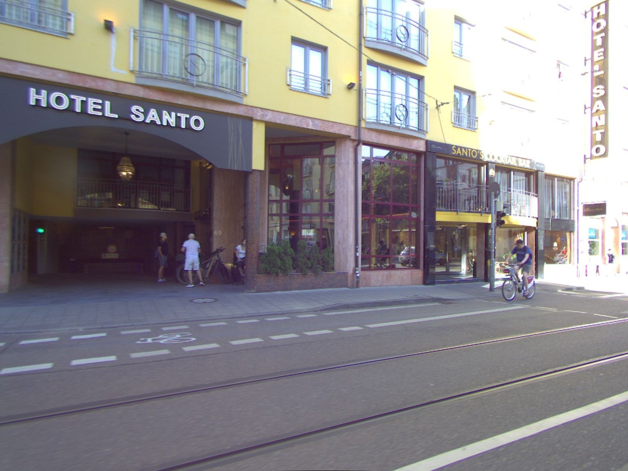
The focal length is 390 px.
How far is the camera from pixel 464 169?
16252 millimetres

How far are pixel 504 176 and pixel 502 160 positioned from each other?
3.65 ft

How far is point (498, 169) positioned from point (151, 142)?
14.8 meters

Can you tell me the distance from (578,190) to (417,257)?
1152cm

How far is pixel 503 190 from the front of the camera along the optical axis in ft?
56.9

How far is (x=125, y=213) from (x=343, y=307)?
10.5 metres

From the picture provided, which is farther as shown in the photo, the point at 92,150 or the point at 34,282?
the point at 92,150

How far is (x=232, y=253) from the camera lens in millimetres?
14447

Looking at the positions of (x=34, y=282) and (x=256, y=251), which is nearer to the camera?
(x=256, y=251)

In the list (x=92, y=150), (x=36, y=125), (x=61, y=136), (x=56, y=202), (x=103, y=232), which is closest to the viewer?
(x=36, y=125)

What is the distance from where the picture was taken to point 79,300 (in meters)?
9.54

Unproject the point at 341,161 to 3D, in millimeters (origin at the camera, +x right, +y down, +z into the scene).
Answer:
(934, -2414, 13066)

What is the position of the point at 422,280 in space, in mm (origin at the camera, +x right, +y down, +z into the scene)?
(4162, 1667, 14614)

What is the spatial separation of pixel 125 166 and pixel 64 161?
3.81 meters

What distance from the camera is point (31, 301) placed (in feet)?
30.3

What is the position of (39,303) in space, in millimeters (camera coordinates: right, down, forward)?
(-6194, 1477, 8955)

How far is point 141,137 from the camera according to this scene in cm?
1461

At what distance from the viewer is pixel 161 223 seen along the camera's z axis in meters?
20.7

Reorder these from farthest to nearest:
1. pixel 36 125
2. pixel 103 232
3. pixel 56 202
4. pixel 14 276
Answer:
pixel 103 232, pixel 56 202, pixel 14 276, pixel 36 125

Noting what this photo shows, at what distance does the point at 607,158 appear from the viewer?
837 inches

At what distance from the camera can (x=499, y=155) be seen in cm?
1645

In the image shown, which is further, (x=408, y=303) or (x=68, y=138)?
(x=68, y=138)

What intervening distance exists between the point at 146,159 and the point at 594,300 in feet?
61.1
